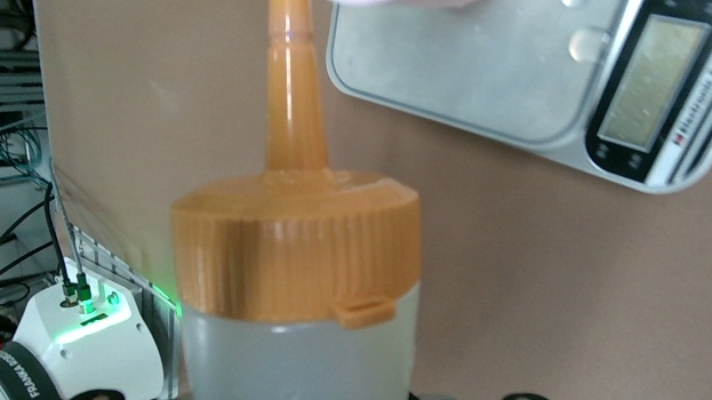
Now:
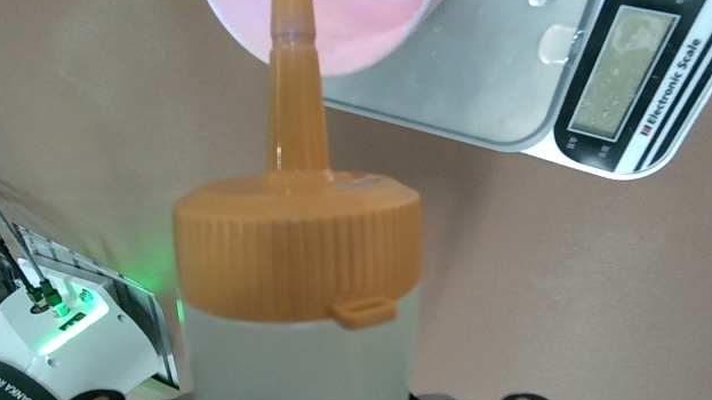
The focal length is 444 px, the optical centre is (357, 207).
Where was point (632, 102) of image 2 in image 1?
[663, 110]
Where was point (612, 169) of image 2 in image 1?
[643, 181]
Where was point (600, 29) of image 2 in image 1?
[632, 37]
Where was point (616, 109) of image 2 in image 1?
[647, 117]
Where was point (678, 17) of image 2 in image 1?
[709, 27]
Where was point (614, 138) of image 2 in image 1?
[645, 147]
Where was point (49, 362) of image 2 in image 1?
[62, 353]
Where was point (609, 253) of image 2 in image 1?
[642, 289]
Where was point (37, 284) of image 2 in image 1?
[74, 277]
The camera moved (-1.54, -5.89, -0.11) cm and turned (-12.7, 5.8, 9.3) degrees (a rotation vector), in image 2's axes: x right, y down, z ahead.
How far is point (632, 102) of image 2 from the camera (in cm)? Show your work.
In image 1: (663, 110)
Lens distortion: small
Corrected for the turn = (663, 110) rotated by (12.7, -5.8, -9.3) degrees = (596, -38)
Parallax in y = -38 − 102 = -140 px
Pixels from centre = -38 − 207 = -245 px
Depth = (focal length × move down − pixels from centre × move ahead) ÷ parallax = (444 × (-5.89) − (-245) × (-0.11)) ÷ (-140) = (-2615.16 − 26.95) ÷ (-140) = -2642.11 ÷ (-140) = 18.9 cm
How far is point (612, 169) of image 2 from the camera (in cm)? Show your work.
In image 1: (643, 181)
Lens distortion: small
Corrected for the turn = (643, 181) rotated by (12.7, -5.8, -9.3) degrees = (579, 41)
Parallax in y = 41 − 169 = -128 px
Pixels from centre = 41 − 207 = -166 px
Depth = (focal length × move down − pixels from centre × move ahead) ÷ parallax = (444 × (-5.89) − (-166) × (-0.11)) ÷ (-128) = (-2615.16 − 18.26) ÷ (-128) = -2633.42 ÷ (-128) = 20.6 cm
